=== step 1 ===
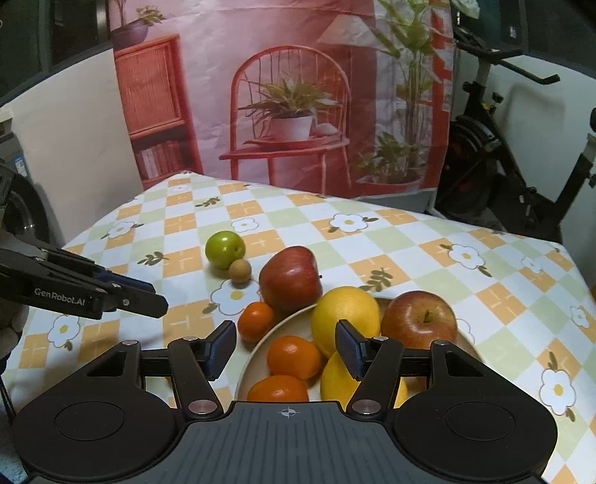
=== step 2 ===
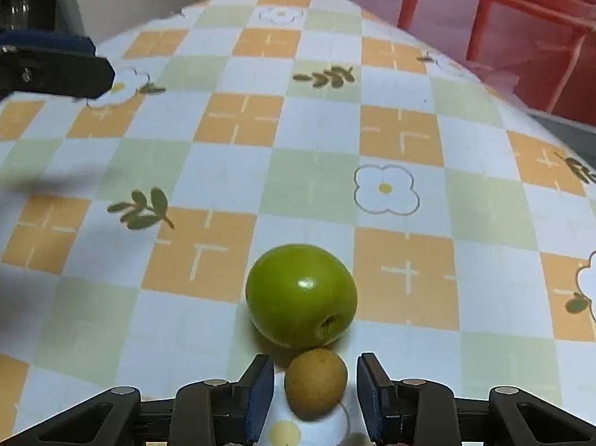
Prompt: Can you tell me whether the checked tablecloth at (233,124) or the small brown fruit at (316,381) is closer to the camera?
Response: The small brown fruit, it seems.

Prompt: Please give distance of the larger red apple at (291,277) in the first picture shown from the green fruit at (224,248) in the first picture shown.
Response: Roughly 106 mm in a straight line.

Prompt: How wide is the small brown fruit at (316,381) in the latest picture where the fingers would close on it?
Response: I'd put it at 27 mm.

